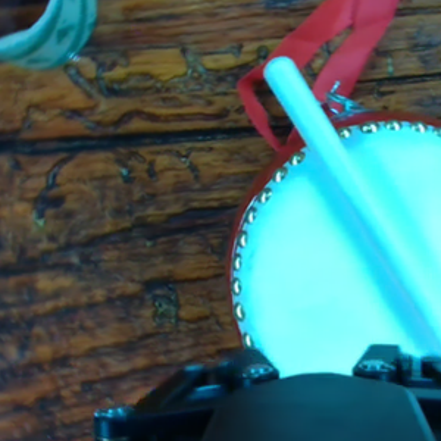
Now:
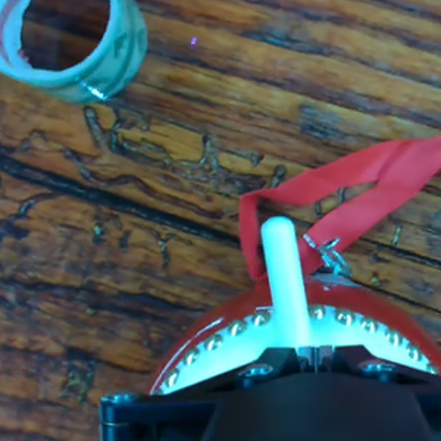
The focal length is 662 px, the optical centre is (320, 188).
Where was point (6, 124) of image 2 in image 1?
[2, 111]
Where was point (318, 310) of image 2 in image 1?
[344, 132]
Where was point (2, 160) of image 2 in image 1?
[13, 145]
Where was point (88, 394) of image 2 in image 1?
[180, 314]
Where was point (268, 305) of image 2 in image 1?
[300, 147]
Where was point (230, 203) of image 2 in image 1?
[230, 99]
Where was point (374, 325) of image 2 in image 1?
[398, 125]
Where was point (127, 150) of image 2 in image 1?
[118, 90]
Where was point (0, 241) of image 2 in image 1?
[43, 216]
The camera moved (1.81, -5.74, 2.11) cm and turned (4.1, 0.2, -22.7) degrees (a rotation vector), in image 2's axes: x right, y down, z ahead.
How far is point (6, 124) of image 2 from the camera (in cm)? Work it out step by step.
Same point in image 1: (2, 111)
Lens distortion: small
With the camera's turn undone = (2, 111) rotated by (-4.1, -0.2, 22.7) degrees = (48, 42)
Parallax in y = 42 - 124 = -82 px
Pixels from centre = 42 - 188 = -146 px
Depth = (focal length * move down - pixels from centre * move ahead) / parallax = (662 * (-5.74) - (-146) * 2.11) / (-82) = (-3799.88 - (-308.06)) / (-82) = -3491.82 / (-82) = 42.6 cm
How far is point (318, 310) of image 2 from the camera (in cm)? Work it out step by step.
Same point in image 1: (344, 132)
Lens distortion: small
With the camera's turn undone = (344, 132) rotated by (-4.1, -0.2, 22.7) degrees = (352, 191)
Parallax in y = 191 - 310 = -119 px
Pixels from centre = 191 - 188 = 3 px
Depth = (focal length * move down - pixels from centre * move ahead) / parallax = (662 * (-5.74) - 3 * 2.11) / (-119) = (-3799.88 - 6.33) / (-119) = -3806.21 / (-119) = 32.0 cm
